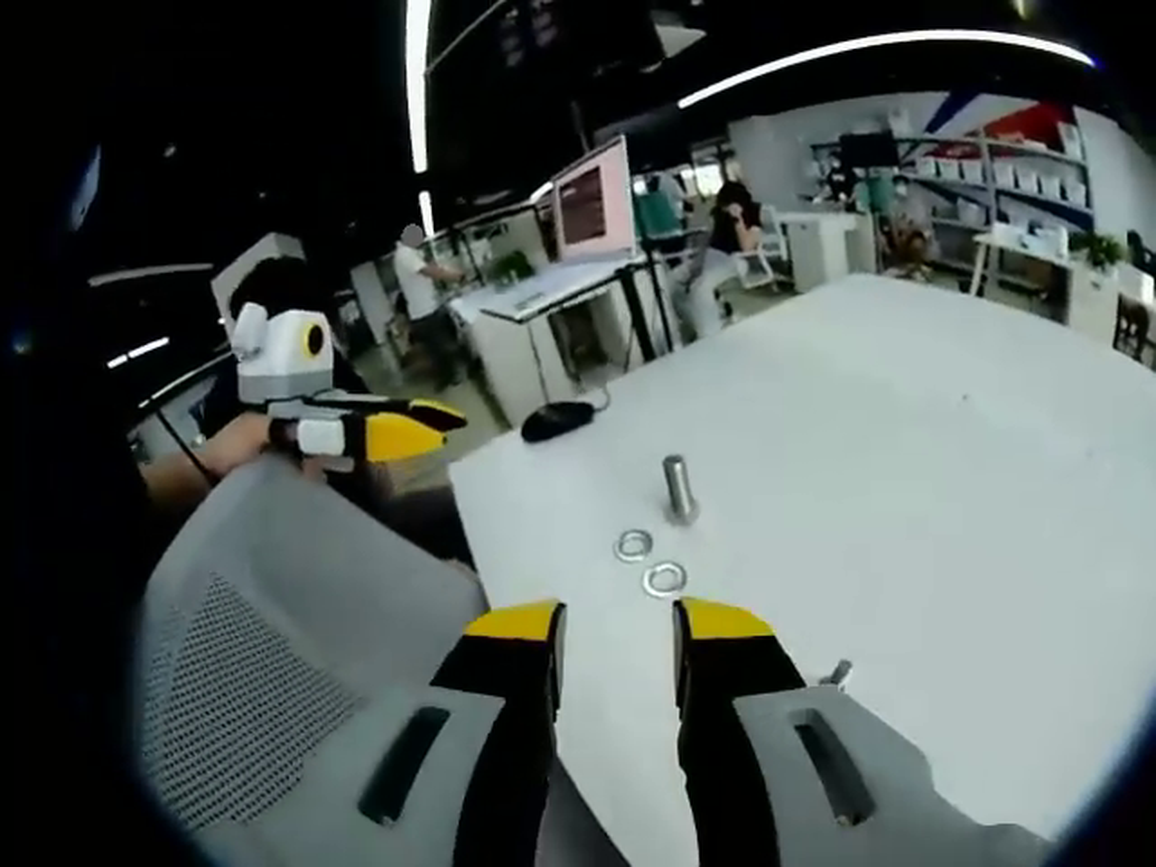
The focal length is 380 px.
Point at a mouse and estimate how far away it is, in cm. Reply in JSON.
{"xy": [564, 416], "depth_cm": 54.6}
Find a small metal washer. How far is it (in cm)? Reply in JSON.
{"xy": [669, 573], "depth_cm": 29.8}
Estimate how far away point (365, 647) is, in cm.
17.9
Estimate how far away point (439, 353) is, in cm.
344.9
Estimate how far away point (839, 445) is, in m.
0.360
